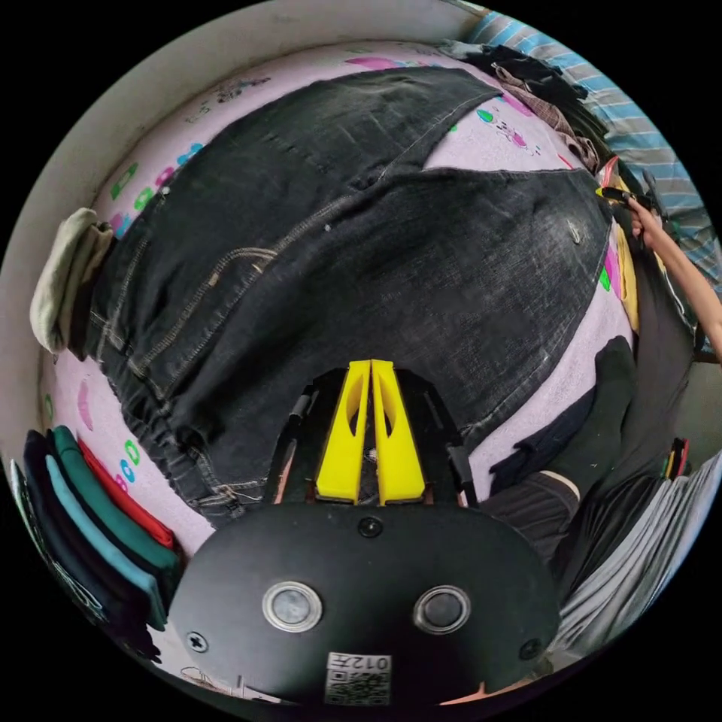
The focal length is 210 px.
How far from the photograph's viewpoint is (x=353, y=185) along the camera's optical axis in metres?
0.175

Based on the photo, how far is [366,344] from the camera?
190 millimetres

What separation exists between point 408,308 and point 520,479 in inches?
10.07

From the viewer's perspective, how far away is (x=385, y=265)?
7.13 inches

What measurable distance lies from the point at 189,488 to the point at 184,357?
15.7 centimetres

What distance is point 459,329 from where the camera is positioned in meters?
0.196

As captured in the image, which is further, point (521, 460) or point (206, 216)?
point (521, 460)

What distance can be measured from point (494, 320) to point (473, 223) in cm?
11.3

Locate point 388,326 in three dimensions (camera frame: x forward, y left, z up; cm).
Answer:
(19.0, -2.4, 3.6)

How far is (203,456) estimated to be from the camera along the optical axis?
0.610 ft

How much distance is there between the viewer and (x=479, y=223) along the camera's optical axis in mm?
186

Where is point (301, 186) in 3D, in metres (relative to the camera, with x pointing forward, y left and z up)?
(0.175, 0.067, 0.197)

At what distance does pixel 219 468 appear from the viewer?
185 mm

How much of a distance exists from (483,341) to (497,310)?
39mm

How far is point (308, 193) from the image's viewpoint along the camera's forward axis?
17.5 centimetres

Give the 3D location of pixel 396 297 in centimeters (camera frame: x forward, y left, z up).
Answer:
(18.8, -3.2, 6.4)

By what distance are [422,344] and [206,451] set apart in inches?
10.19

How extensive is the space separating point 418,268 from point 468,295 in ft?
0.195

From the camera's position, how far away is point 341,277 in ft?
0.575
